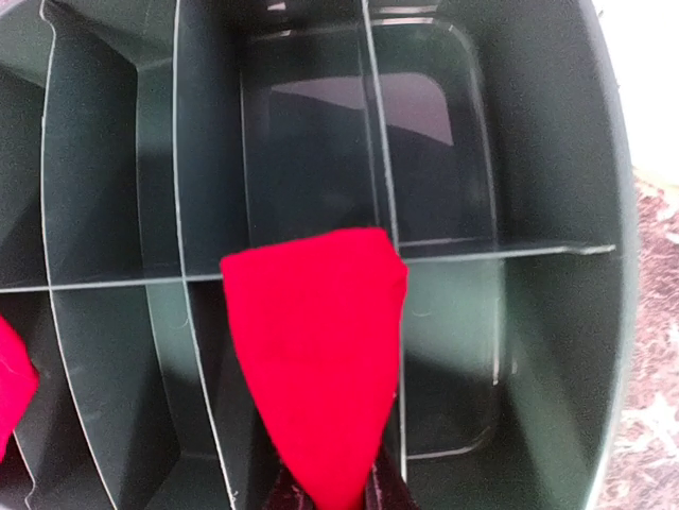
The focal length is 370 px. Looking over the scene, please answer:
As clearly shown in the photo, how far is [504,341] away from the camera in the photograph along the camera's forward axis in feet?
0.492

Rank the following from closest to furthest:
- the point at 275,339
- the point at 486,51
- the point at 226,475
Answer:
the point at 275,339, the point at 226,475, the point at 486,51

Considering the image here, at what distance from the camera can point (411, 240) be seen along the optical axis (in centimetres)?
15.2

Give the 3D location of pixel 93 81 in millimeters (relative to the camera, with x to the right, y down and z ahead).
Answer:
(-100, -74, 120)

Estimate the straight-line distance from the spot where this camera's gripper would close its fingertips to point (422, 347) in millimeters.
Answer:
77

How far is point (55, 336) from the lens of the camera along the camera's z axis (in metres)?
0.153

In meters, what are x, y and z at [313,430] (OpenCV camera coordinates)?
(-0.003, 0.035, 0.068)

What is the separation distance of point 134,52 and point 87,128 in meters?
0.050

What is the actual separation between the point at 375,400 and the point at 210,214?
0.262ft

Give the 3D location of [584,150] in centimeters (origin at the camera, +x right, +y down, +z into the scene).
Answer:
(7.2, -3.0, 8.4)

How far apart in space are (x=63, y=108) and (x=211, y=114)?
0.199 feet

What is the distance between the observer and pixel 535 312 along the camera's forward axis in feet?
0.403

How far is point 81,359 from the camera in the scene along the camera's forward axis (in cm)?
11.2

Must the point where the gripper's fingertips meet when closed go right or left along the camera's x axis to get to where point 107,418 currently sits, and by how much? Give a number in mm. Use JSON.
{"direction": "left", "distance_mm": 94}

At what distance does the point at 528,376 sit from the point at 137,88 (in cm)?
22.6

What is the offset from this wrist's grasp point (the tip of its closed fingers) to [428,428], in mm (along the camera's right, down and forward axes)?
(45, 31, 68)

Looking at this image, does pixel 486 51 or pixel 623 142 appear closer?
pixel 623 142

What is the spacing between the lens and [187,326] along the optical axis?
0.545 feet

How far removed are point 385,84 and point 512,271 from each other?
0.322ft

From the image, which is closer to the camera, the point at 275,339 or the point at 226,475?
the point at 275,339

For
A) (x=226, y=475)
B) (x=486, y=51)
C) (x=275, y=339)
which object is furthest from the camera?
(x=486, y=51)

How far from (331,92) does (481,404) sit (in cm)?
15.9

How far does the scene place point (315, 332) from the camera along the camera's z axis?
6.8 centimetres

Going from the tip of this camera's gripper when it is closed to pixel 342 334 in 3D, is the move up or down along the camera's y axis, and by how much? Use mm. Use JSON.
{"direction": "up", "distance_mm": 37}

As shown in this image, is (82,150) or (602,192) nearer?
(602,192)

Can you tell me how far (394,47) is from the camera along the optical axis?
147 mm

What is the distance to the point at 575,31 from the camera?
7.3cm
